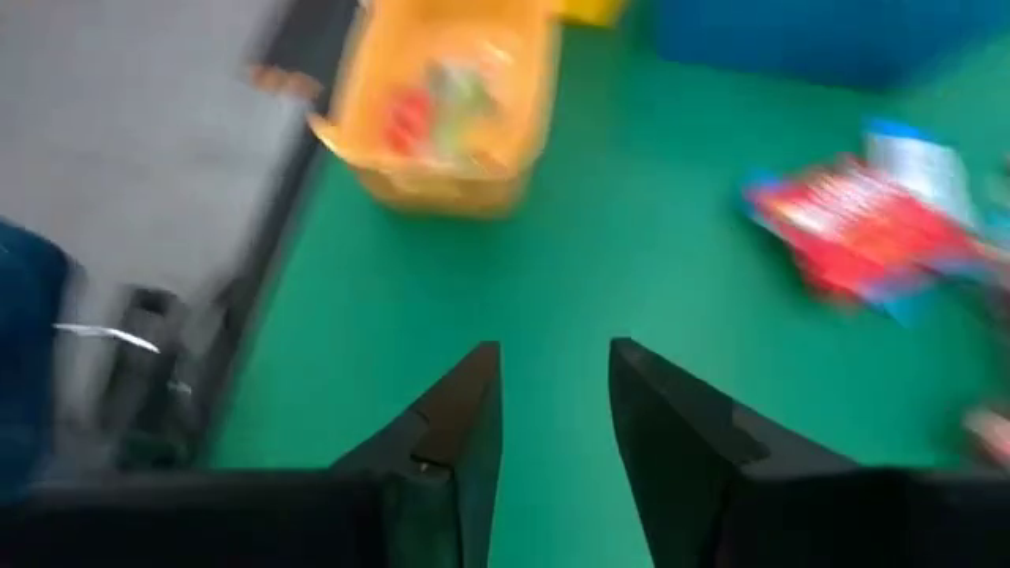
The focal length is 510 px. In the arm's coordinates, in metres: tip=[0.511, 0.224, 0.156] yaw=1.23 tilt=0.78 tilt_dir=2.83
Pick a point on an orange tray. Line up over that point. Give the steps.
Orange tray: pixel (450, 180)
Spot straight below the gripper: (535, 448)
Error right in the image ≈ -0.039 m
Error up in the image ≈ 0.118 m
Image right, in the arm's axes = (cos(yaw), sin(yaw)) = (cos(1.23), sin(1.23)) = (0.334, 0.942)
Image up, in the arm's axes = (-sin(yaw), cos(yaw)) = (-0.942, 0.334)
Move = error right × image right + error up × image up = -0.039 × (0.334, 0.942) + 0.118 × (-0.942, 0.334) = (-0.124, 0.003) m
Goal = tip + move = (0.511, 0.224) + (-0.124, 0.003) = (0.387, 0.227) m
Distance to move = √((-0.124)² + 0.003²) = 0.124 m
Lined up before the move (within 0.02 m)? 0.124 ≥ 0.02, so no
